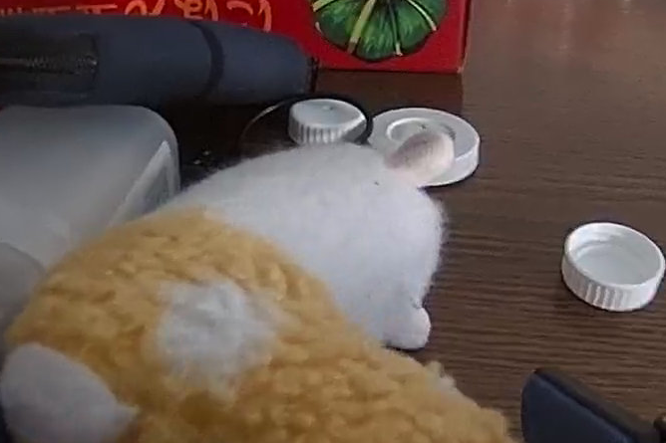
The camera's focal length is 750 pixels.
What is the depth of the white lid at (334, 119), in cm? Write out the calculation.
Real span ≈ 2.7 cm
Opposite edges: (289, 123), (364, 117)
Apparent span = √((364 - 289)² + (123 - 117)²) = 75 px
Distance = focal length × real span / apparent span = 750 × 2.7 / 75 = 27.0 cm
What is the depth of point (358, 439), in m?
0.10
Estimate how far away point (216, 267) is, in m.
0.12
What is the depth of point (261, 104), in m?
0.28
